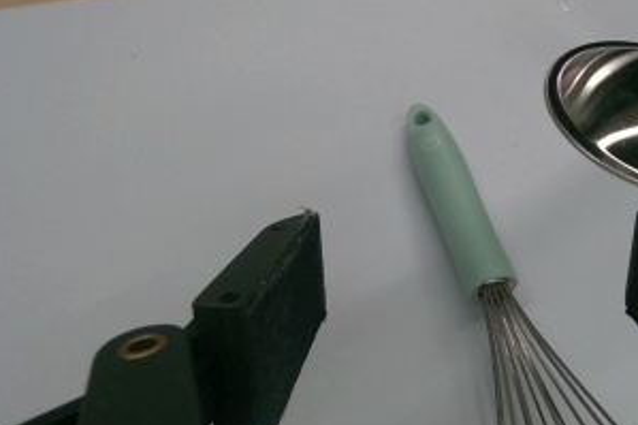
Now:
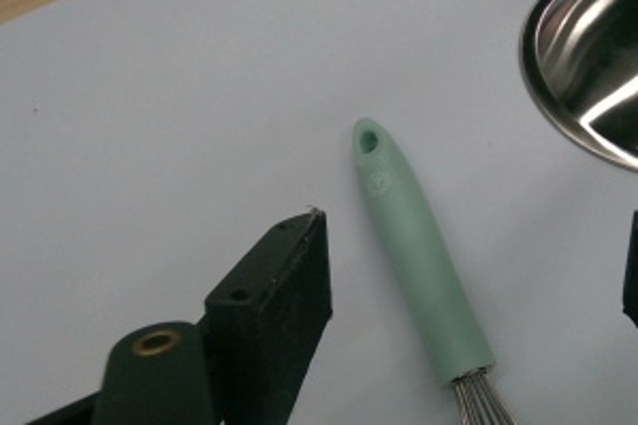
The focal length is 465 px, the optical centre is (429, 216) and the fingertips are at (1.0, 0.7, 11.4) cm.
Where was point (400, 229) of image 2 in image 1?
[444, 175]
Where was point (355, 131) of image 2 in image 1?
[409, 112]
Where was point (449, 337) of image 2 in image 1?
[476, 244]
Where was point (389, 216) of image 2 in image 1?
[436, 167]
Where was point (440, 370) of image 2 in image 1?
[466, 281]
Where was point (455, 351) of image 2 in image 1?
[481, 258]
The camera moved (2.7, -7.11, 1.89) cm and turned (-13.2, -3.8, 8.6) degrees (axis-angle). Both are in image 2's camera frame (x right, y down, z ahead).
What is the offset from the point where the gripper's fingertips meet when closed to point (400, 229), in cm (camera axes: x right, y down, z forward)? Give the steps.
In image 1: (444, 175)
Lens distortion: small
With the camera's turn undone = (444, 175) rotated by (13.2, 3.8, -8.6) degrees = (462, 58)
Shift in y = 58 - 229 = -171 px
Pixels from centre = 58 - 216 = -158 px
Depth = (focal length * move down - pixels from centre * move ahead) / shift = (465 * (-7.11) - (-158) * 1.89) / (-171) = (-3306.15 - (-298.62)) / (-171) = -3007.53 / (-171) = 17.6 cm
Right of the camera = (x - centre x) * depth / focal length = (400 - 429) * 17.6 / 465 = -1.1 cm
Down from the camera = (y - centre y) * depth / focal length = (229 - 216) * 17.6 / 465 = 0.5 cm
From the fingertips = (right, down, depth) - fingertips = (-1.1, 0.5, 17.6) - (1.0, 0.7, 11.4) = (-2.1, -0.2, 6.2) cm
Would the fingertips close on that exact spot? no
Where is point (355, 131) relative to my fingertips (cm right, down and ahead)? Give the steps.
In image 1: (409, 112)
Lens distortion: small
With the camera's turn undone = (409, 112) rotated by (13.2, 3.8, -8.6) degrees = (414, -6)
Shift in y = -6 - 131 = -137 px
Pixels from centre = -6 - 216 = -222 px
Depth = (focal length * move down - pixels from centre * move ahead) / shift = (465 * (-7.11) - (-222) * 1.89) / (-137) = (-3306.15 - (-419.58)) / (-137) = -2886.57 / (-137) = 21.1 cm
Right of the camera = (x - centre x) * depth / focal length = (355 - 429) * 21.1 / 465 = -3.4 cm
Down from the camera = (y - centre y) * depth / focal length = (131 - 216) * 21.1 / 465 = -3.9 cm
From the fingertips = (right, down, depth) - fingertips = (-3.4, -3.9, 21.1) - (1.0, 0.7, 11.4) = (-4.4, -4.6, 9.7) cm
Would the fingertips close on that exact spot? no
